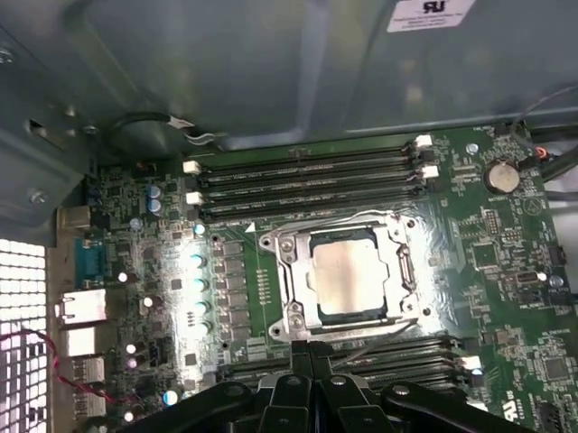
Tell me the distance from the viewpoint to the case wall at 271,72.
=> 165 mm
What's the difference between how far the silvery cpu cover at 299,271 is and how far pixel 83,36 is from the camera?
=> 91 mm
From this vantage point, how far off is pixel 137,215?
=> 231 mm
